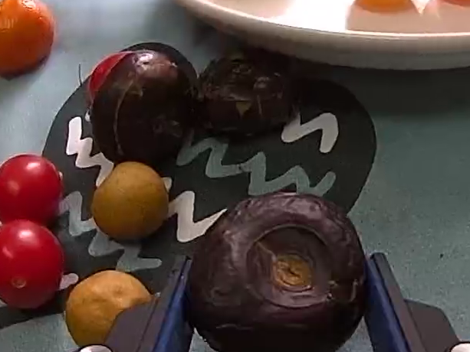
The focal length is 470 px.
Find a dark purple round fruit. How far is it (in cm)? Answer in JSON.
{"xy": [244, 92], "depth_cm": 17.2}
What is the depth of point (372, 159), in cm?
16.7
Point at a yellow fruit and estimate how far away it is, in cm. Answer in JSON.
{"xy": [96, 303], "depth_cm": 12.0}
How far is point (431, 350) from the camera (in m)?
0.08
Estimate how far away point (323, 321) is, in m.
0.10
